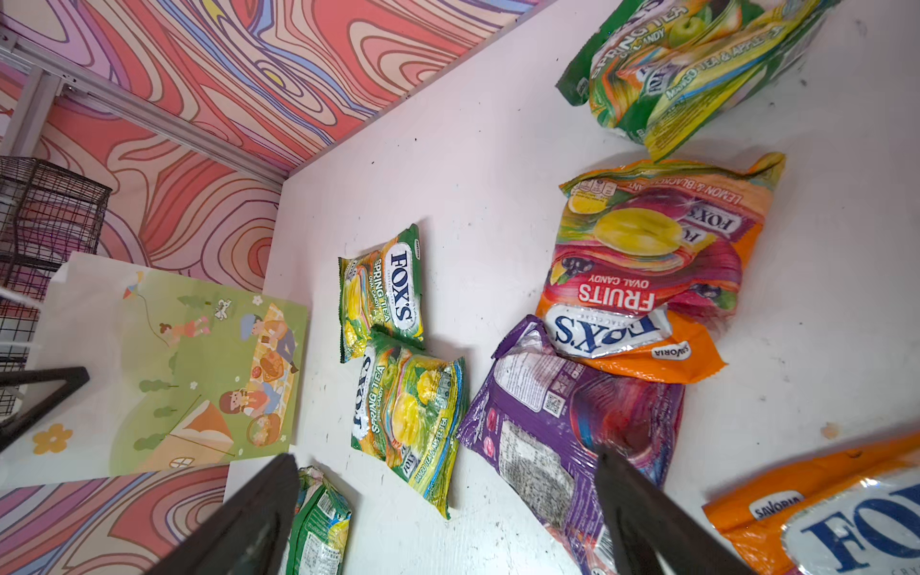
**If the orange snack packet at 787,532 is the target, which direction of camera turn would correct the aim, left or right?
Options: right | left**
right

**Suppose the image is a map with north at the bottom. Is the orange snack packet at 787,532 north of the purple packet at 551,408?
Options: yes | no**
yes

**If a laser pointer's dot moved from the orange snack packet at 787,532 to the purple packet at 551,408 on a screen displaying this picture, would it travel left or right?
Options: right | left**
left

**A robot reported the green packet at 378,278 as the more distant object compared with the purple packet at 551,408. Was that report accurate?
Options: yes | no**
yes

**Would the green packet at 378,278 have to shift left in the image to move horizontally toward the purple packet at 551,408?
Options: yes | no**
no

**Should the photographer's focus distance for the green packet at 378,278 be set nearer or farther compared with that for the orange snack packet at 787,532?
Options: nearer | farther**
farther

